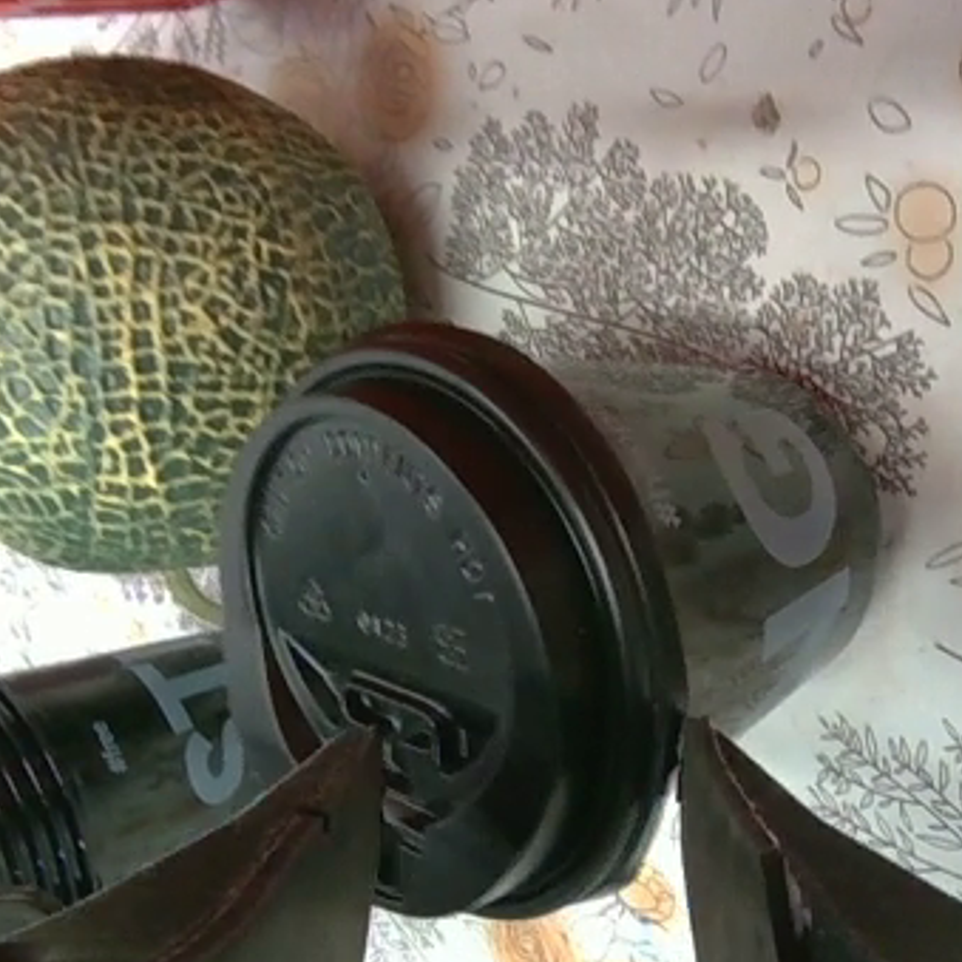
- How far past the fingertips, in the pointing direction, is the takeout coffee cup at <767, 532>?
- Roughly 3.9 cm.
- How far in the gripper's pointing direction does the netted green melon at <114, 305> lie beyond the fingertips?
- Roughly 9.1 cm.
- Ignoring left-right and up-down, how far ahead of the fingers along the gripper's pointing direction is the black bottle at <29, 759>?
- Roughly 8.0 cm.
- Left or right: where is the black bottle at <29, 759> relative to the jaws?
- Left.
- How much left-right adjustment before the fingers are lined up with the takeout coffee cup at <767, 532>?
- Right by 3.6 cm.
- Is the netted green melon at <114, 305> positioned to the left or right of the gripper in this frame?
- Left.
